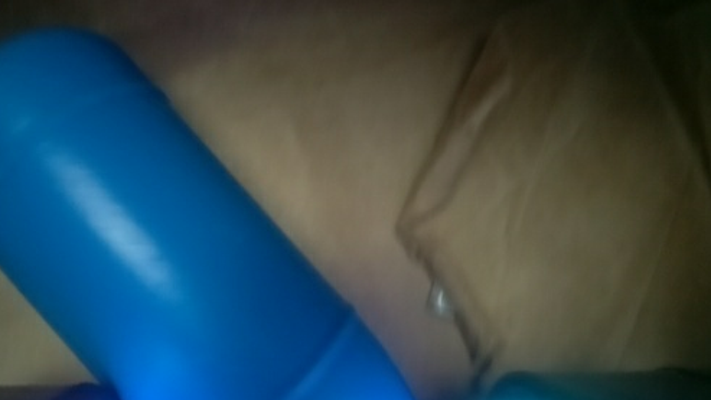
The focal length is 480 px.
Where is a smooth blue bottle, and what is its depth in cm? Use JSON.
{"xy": [199, 331], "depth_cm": 6.5}
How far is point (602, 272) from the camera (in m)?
0.09
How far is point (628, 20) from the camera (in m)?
0.08
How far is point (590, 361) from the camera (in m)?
0.09
